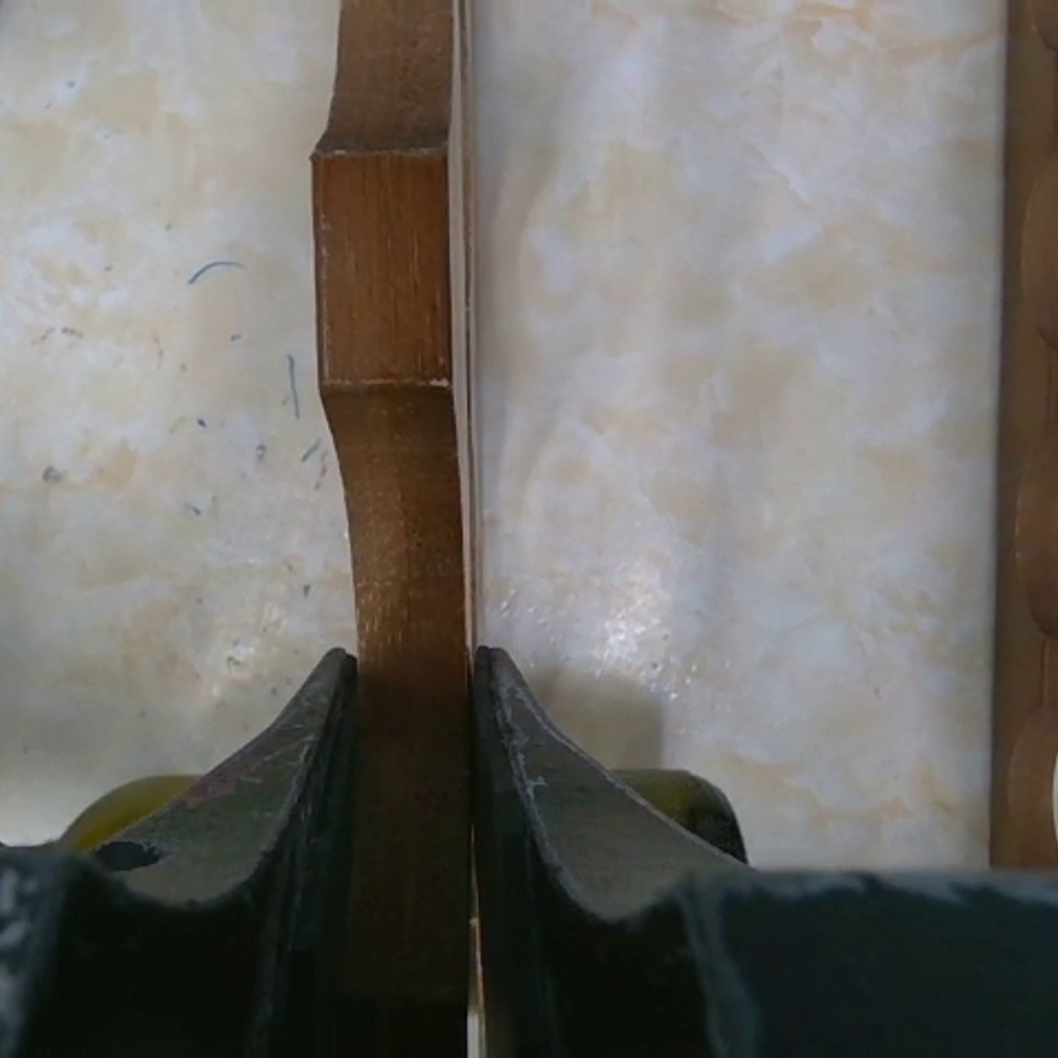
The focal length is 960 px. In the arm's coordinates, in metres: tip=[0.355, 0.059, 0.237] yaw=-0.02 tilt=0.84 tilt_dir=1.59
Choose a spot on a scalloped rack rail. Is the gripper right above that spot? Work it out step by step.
Scalloped rack rail: pixel (1052, 89)
Going straight down, the gripper lands at: (420, 666)
Error right in the image ~ 0.208 m
Error up in the image ~ 0.173 m
Image right, in the arm's axes = (cos(yaw), sin(yaw)) = (cos(-0.02), sin(-0.02)) = (1.000, -0.020)
Image up, in the arm's axes = (-sin(yaw), cos(yaw)) = (0.020, 1.000)
Move = error right * image right + error up * image up = 0.208 * (1.000, -0.020) + 0.173 * (0.020, 1.000) = (0.211, 0.169) m
Goal = tip + move = (0.355, 0.059) + (0.211, 0.169) = (0.566, 0.228) m
Length of the move = sqrt(0.211**2 + 0.169**2) = 0.270 m
Lined up (within 0.02 m)? 0.270 >= 0.02, so no
